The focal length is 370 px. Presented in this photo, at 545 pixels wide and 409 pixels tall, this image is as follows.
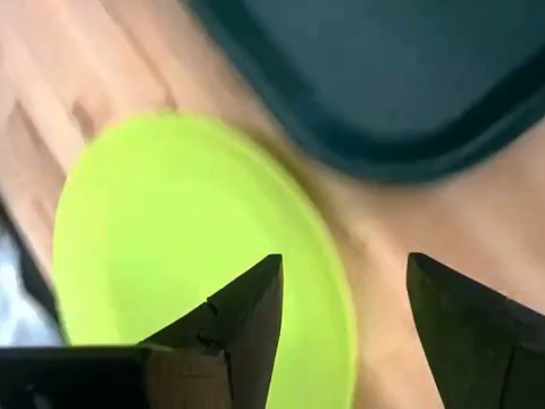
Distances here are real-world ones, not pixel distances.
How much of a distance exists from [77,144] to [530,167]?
0.297 metres

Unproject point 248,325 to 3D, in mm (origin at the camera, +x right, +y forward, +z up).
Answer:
(-4, 68, -22)

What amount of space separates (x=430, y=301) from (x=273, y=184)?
0.404 feet

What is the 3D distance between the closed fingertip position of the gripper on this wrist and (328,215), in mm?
81

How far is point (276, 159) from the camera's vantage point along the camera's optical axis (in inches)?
7.84

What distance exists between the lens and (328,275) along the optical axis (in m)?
0.187

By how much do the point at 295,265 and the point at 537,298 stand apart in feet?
0.376

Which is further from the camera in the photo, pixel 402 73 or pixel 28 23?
pixel 28 23

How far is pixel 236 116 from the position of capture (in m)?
0.210

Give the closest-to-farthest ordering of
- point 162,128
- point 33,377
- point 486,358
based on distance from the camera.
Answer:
point 33,377, point 486,358, point 162,128

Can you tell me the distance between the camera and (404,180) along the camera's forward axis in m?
0.147

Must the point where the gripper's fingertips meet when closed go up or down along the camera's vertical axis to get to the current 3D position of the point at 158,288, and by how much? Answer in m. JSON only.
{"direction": "down", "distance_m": 0.039}

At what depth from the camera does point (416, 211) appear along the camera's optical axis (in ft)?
0.532

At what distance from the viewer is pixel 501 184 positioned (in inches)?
5.56

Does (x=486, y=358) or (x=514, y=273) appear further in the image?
(x=514, y=273)

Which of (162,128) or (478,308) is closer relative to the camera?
(478,308)

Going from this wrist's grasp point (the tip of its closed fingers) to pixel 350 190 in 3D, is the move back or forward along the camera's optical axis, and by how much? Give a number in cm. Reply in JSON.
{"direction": "forward", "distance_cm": 7.1}

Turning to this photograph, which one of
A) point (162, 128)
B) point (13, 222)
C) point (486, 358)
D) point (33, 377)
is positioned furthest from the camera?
point (13, 222)

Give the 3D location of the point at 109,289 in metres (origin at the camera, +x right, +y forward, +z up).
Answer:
(-0.121, 0.291, -0.064)

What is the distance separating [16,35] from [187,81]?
0.188 m

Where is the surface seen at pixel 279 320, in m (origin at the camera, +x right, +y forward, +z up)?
(0.002, 0.097, -0.030)

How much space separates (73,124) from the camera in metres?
0.294

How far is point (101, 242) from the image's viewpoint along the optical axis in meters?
0.284

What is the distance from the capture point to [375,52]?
163 millimetres

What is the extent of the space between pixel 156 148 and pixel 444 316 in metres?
0.200

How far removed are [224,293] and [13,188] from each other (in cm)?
35.8

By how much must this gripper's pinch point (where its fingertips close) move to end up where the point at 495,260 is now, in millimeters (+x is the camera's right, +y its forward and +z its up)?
(72, 39, -5)
